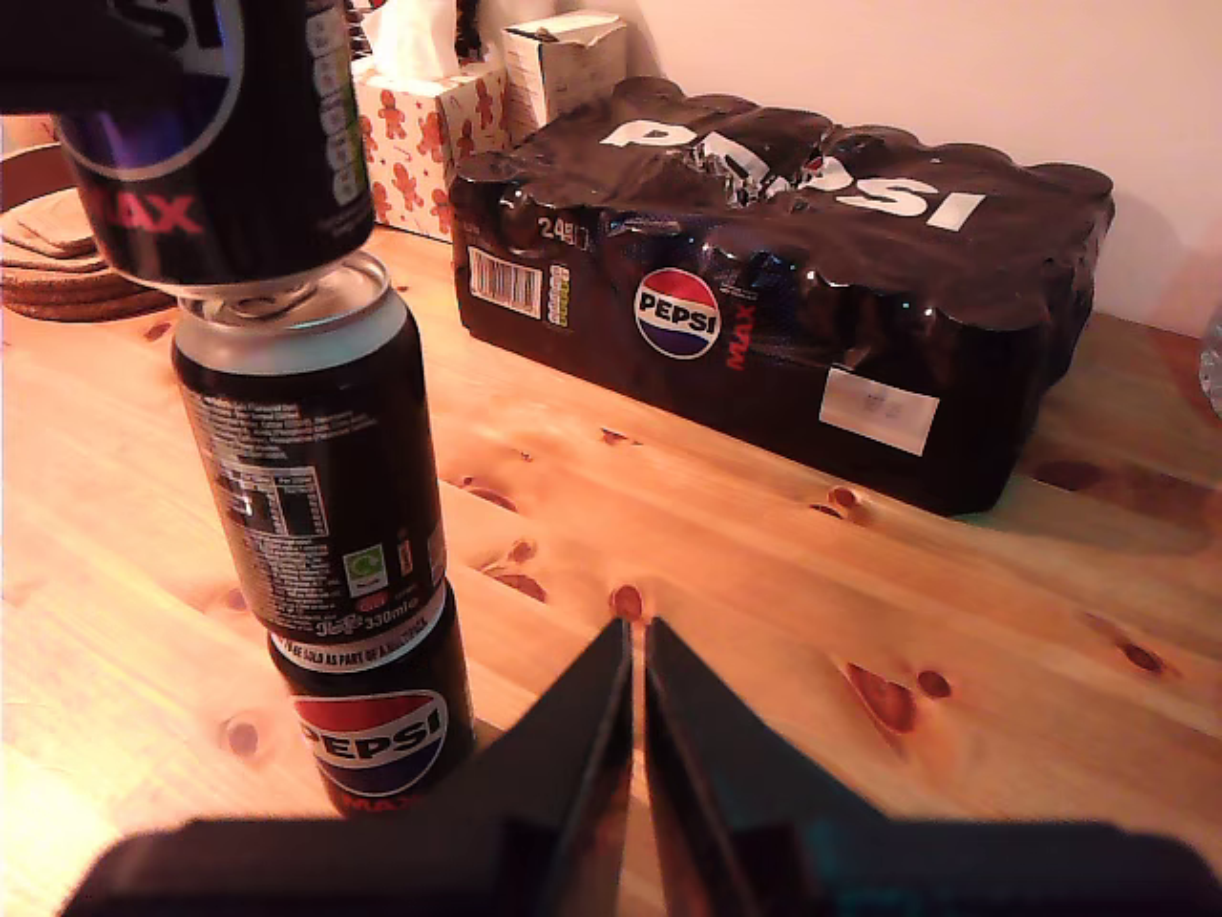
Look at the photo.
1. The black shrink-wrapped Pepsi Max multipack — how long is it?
39.2 cm
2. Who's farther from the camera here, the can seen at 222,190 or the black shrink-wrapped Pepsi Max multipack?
the black shrink-wrapped Pepsi Max multipack
